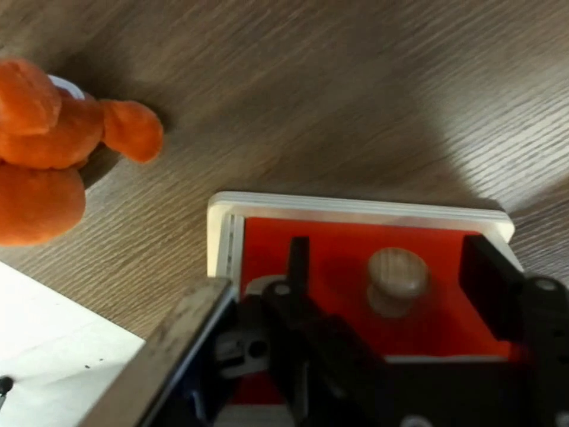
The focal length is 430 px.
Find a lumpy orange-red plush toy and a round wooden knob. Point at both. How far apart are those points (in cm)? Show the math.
Lumpy orange-red plush toy: pixel (27, 154), depth ≈ 14.4 cm
Round wooden knob: pixel (399, 275), depth ≈ 15.7 cm
Offset across the image ≈ 13.2 cm
Depth offset = 15.7 - 14.4 = 1.3 cm
Distance = √(offset across the image² + depth offset²) = √(13.2² + 1.3²) = 13.3 cm
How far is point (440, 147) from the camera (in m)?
0.19
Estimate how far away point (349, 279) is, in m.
0.18
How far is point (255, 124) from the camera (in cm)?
17.9
